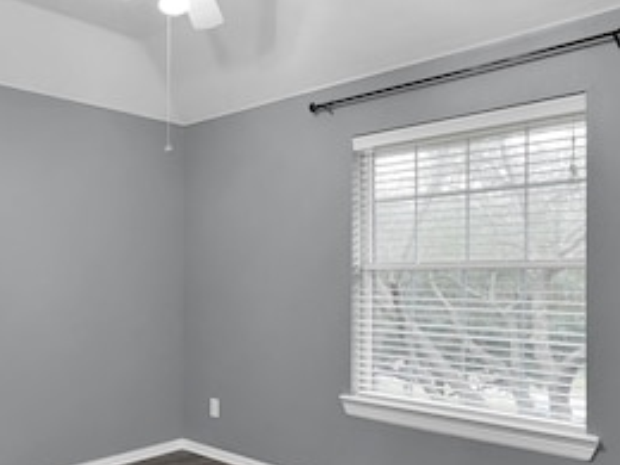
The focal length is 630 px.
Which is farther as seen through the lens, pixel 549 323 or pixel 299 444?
pixel 299 444

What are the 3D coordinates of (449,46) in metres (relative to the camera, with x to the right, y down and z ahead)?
(0.67, -0.92, 3.38)

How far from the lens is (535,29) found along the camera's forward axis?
124 inches

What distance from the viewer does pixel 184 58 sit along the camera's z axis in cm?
410

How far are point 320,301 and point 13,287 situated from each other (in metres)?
1.86

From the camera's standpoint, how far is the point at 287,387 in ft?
12.9

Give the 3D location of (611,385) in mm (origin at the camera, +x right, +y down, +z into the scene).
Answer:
(1249, 663, 2832)

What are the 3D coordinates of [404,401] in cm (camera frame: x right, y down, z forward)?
(48, 93, 344)

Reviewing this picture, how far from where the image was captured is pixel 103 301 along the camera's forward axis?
13.2 ft

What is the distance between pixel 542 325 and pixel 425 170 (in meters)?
1.01

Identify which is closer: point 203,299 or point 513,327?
point 513,327

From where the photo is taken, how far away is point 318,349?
3831 mm

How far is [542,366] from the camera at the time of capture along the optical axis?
10.0 ft

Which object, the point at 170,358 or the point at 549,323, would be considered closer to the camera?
the point at 549,323

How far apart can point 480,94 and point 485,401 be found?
1513mm

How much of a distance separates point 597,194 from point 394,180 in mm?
1065

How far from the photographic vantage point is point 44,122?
377 cm

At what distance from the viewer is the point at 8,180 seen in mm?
3563

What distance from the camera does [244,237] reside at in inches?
166

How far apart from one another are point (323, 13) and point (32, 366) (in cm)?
264

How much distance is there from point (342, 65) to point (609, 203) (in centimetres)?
160
